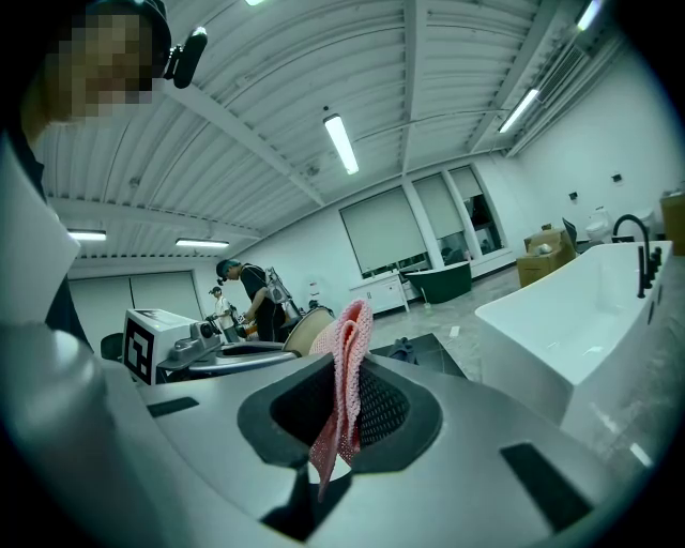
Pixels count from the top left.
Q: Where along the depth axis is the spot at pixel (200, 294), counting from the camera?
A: Looking through the camera, the spot at pixel (200, 294) is about 3.460 meters away.
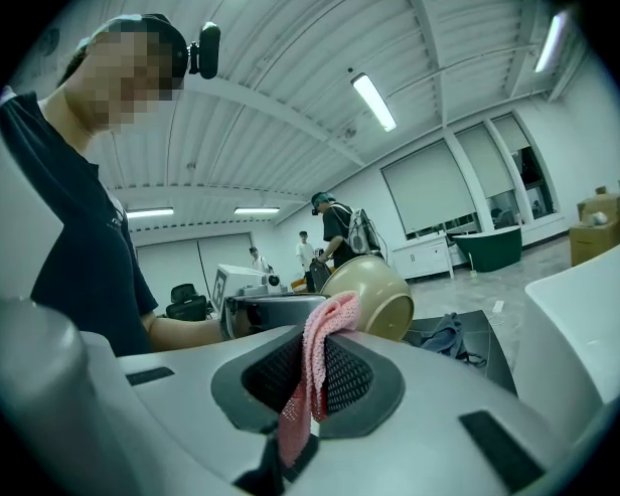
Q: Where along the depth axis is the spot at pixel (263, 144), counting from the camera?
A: Looking through the camera, the spot at pixel (263, 144) is about 2.052 meters away.
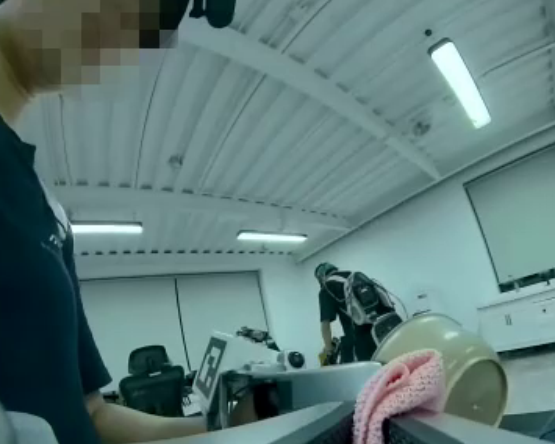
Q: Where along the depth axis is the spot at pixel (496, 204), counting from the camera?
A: Looking through the camera, the spot at pixel (496, 204) is about 2.392 meters away.
